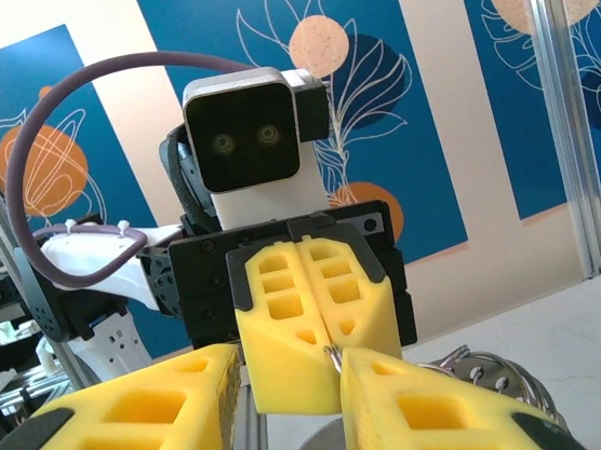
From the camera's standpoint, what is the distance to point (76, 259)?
0.389 metres

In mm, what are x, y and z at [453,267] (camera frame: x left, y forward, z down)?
(-299, 845, 82)

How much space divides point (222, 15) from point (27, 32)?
0.318 m

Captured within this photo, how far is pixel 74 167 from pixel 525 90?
0.821m

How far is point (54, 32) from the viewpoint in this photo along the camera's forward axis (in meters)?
0.666

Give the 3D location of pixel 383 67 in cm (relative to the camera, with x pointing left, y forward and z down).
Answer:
(-14.4, 73.9, -27.6)

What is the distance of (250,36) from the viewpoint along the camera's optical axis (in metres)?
0.702

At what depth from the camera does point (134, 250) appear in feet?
1.119

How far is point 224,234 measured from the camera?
0.576ft

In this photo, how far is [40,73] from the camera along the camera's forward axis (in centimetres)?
67.9

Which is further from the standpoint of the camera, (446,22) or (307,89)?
(446,22)

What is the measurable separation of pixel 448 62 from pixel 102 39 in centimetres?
59.3

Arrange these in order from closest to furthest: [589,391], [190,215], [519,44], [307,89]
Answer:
1. [307,89]
2. [190,215]
3. [589,391]
4. [519,44]

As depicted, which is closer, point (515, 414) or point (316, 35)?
point (515, 414)

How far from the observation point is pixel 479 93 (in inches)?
30.25

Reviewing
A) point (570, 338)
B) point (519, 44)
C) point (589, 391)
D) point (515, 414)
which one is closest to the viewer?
point (515, 414)

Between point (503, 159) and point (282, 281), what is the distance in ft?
2.555

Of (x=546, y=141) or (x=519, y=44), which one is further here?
(x=546, y=141)

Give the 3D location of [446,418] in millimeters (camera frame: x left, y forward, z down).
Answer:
(-25, 73, 33)

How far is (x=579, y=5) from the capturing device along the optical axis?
684mm

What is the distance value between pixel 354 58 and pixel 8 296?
2.914ft

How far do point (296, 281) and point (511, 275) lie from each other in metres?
0.843

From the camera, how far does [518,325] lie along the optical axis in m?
0.758
